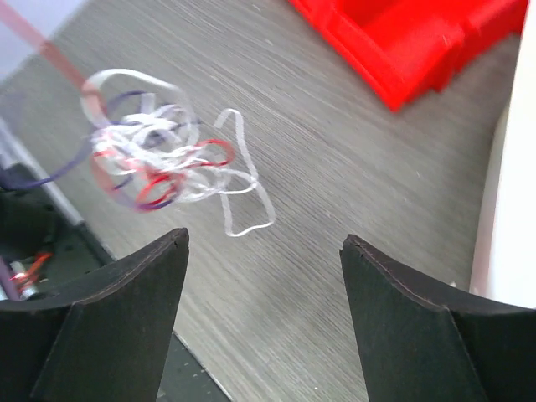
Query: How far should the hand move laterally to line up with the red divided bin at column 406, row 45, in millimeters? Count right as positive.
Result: 137
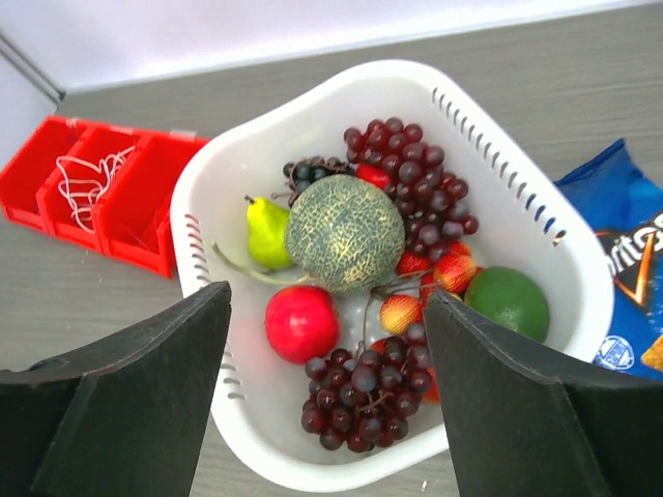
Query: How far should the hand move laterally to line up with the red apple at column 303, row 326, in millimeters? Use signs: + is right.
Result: -25
